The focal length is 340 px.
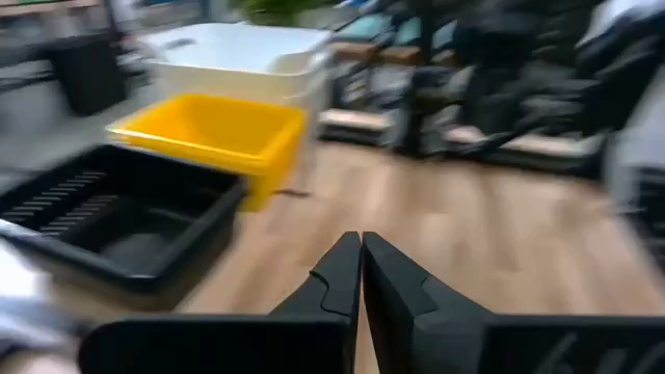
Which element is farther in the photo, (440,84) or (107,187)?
(440,84)

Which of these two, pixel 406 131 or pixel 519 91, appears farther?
pixel 406 131

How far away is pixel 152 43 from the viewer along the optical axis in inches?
16.28

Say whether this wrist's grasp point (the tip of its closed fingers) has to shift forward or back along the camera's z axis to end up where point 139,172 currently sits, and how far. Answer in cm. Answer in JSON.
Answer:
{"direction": "forward", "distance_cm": 19.9}

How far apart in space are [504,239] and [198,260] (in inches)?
18.53

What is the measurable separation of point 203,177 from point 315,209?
308mm

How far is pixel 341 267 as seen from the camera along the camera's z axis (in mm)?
79

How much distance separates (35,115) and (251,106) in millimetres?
3165

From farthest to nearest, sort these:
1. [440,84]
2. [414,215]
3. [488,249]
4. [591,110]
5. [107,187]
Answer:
[440,84] → [414,215] → [488,249] → [591,110] → [107,187]

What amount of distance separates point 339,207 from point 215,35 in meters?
0.325

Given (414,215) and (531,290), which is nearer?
(531,290)

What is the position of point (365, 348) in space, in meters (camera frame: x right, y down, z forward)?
(0.033, 0.175, 0.370)

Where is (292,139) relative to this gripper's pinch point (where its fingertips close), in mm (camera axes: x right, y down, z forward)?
(-53, -71, 232)

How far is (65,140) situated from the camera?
227.9 cm

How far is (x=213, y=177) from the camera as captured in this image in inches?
11.15

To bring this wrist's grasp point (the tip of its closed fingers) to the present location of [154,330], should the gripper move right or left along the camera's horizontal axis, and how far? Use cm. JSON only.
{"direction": "left", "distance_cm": 2.9}

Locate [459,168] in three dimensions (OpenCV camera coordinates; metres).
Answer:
(0.267, -0.047, 0.718)

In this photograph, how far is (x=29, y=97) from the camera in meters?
2.603

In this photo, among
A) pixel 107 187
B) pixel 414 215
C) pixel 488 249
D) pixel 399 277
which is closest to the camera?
pixel 399 277

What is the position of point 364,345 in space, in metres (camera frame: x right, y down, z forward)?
(0.033, 0.173, 0.374)

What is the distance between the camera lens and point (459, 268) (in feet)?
1.563

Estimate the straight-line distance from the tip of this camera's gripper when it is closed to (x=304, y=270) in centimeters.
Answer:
37.0

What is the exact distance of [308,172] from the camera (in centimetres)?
68.1

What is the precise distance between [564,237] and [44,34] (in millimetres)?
3472

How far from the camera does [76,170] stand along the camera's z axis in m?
0.295

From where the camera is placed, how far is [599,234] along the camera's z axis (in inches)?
21.56

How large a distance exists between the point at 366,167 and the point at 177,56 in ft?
1.324
